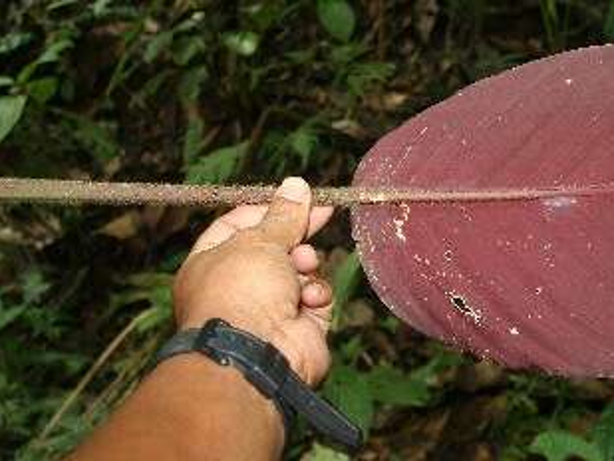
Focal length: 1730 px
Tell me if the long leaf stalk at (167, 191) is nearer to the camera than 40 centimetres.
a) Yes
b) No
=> b)
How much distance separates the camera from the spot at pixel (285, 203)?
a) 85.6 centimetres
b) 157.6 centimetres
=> a)
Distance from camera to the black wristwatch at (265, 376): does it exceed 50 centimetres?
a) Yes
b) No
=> a)
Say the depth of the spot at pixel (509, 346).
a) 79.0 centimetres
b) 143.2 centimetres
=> a)
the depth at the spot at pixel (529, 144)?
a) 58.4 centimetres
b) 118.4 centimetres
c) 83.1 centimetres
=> c)
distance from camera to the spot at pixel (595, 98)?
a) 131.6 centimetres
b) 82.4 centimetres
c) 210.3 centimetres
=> b)
